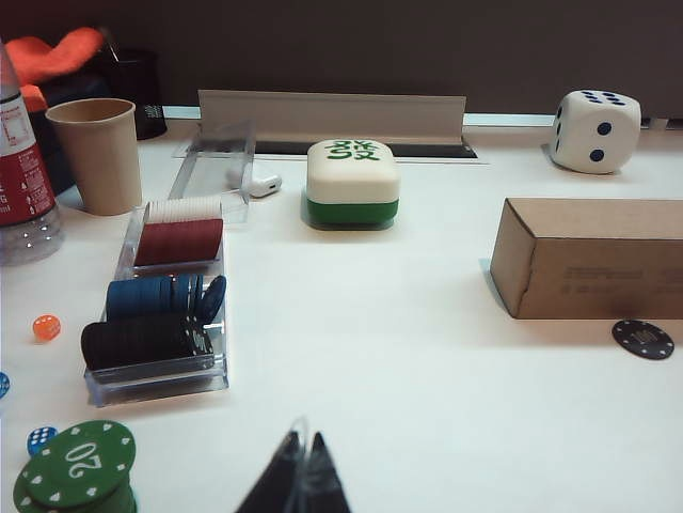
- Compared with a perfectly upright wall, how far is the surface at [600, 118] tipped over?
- 7 degrees
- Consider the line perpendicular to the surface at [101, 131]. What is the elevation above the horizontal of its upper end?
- 5 degrees
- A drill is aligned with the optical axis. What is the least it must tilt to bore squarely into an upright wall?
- 33 degrees
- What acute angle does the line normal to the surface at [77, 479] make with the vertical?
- 4 degrees
